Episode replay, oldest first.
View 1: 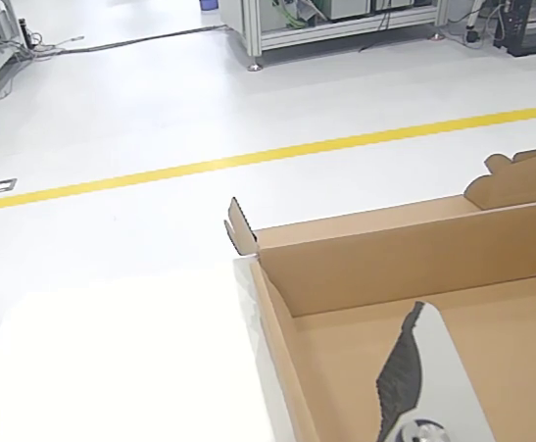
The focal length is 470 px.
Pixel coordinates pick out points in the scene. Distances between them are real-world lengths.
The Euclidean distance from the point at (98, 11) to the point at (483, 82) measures three hundred sixty-nine centimetres.
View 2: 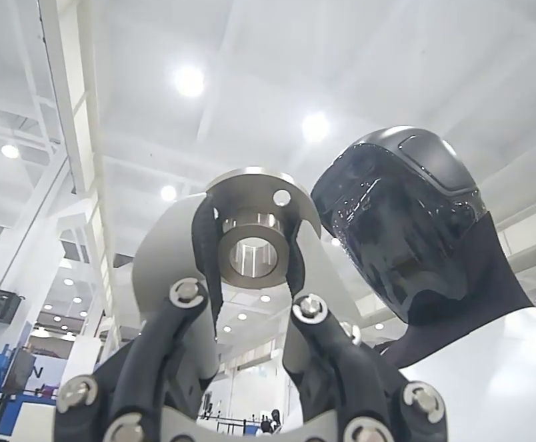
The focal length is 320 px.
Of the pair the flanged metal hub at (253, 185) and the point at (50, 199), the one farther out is the point at (50, 199).
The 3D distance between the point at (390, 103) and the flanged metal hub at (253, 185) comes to five hundred forty centimetres.
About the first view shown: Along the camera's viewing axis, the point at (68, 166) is two hundred twenty-six centimetres out.
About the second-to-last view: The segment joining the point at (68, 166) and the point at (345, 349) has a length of two hundred eighteen centimetres.
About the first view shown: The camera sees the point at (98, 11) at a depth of four hundred sixty-eight centimetres.
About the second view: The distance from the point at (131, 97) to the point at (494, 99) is five hundred fifty centimetres.
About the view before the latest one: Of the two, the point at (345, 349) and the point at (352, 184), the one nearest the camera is the point at (345, 349).
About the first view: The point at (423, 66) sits two hundred eighty-seven centimetres from the camera.
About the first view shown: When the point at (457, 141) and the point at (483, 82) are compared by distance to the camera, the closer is the point at (457, 141).
